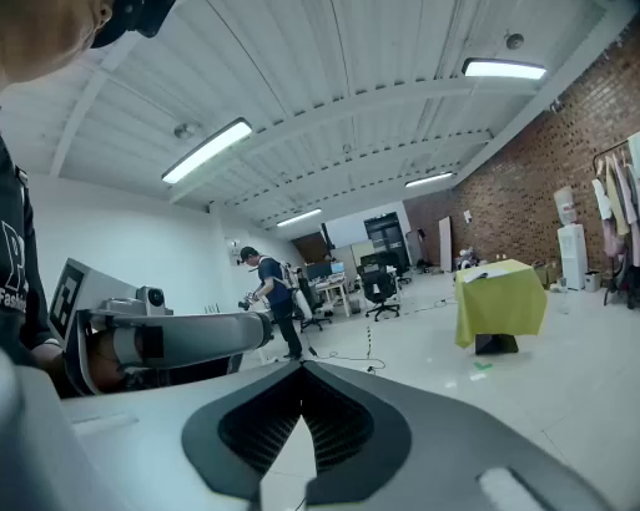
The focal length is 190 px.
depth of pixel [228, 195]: 11ft
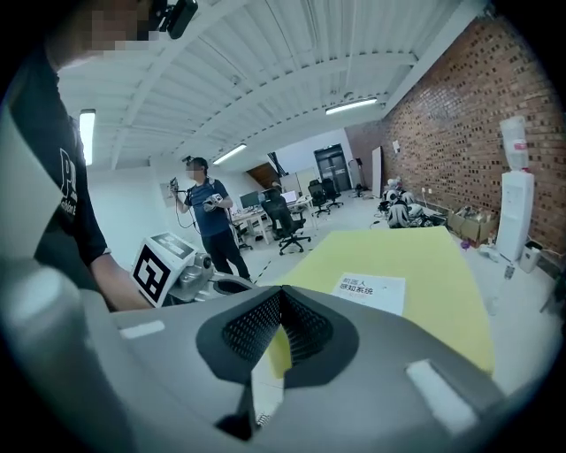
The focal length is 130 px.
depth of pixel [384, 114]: 9ft
